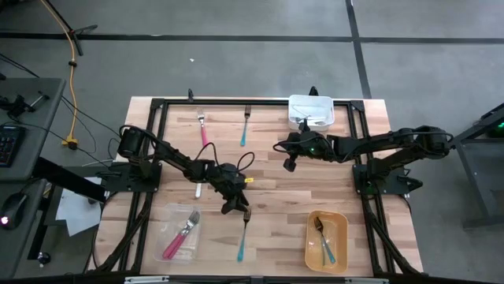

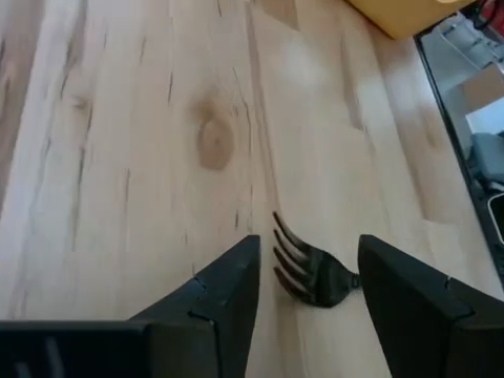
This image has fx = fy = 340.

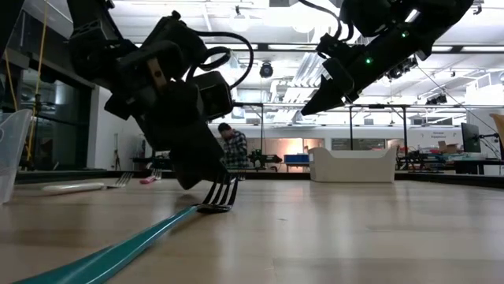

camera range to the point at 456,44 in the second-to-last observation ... 3142 mm
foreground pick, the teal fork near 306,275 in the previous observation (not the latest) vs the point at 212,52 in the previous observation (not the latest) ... The teal fork near 306,275 in the previous observation (not the latest)
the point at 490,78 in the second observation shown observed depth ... 2878 mm
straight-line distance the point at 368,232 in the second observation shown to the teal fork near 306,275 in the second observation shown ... 57 mm
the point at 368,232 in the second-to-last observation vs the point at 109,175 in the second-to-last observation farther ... The point at 368,232 in the second-to-last observation
